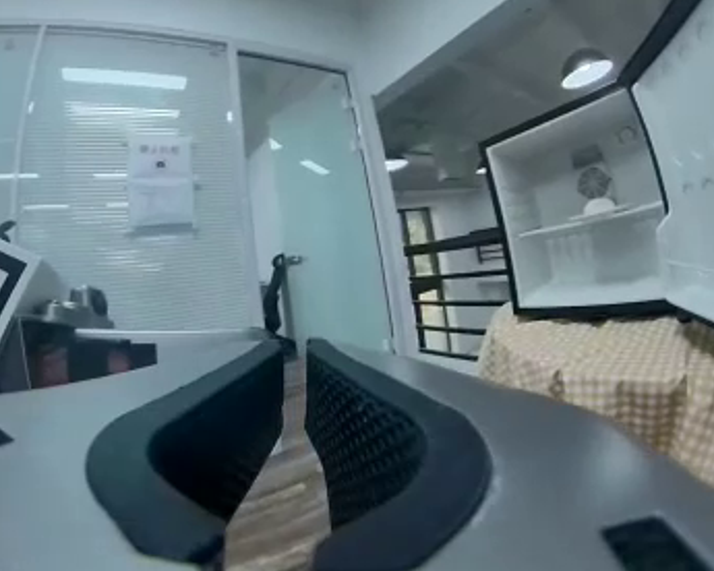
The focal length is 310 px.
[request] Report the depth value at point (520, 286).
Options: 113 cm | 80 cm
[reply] 80 cm
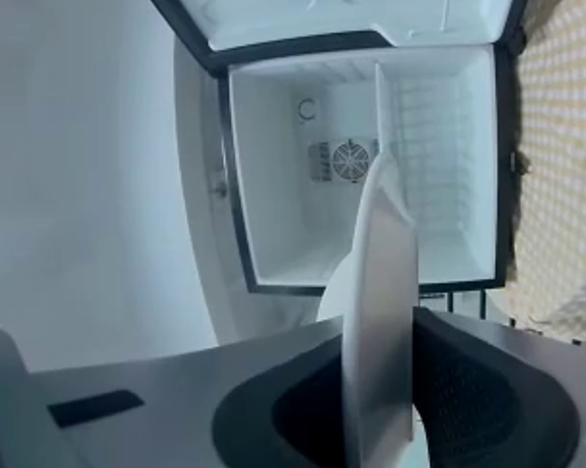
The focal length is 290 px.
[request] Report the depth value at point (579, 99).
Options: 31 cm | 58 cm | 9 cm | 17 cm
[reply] 17 cm
